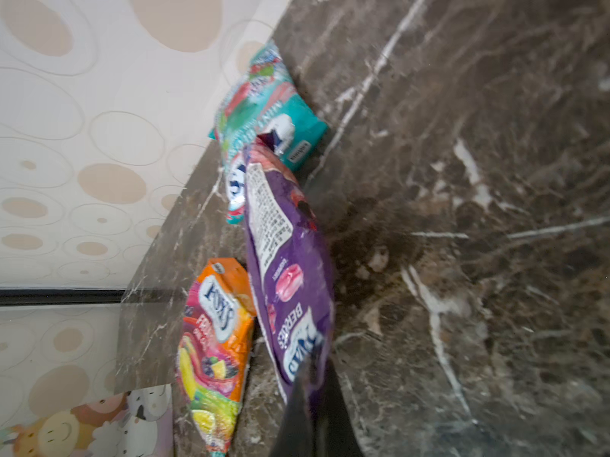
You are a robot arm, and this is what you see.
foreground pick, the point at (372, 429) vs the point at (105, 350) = the point at (372, 429)
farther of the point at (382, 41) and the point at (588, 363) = the point at (382, 41)
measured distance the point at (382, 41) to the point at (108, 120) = 426 mm
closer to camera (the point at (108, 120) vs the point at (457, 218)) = the point at (457, 218)
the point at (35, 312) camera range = 697 mm
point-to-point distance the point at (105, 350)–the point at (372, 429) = 862 mm
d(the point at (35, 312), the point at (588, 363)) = 1017 mm
